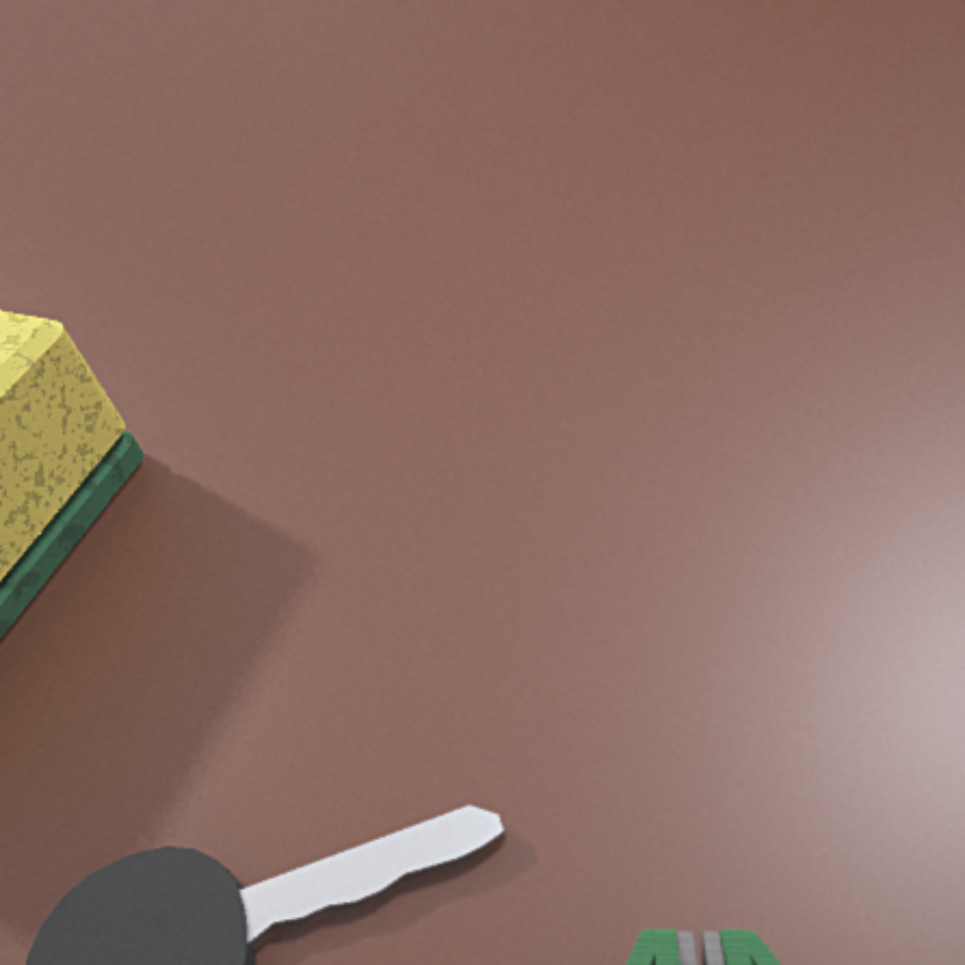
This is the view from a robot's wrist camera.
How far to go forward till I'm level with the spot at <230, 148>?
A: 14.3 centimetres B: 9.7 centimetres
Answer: A
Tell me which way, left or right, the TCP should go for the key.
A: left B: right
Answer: A
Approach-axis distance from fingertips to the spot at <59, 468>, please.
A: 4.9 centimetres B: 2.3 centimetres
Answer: A
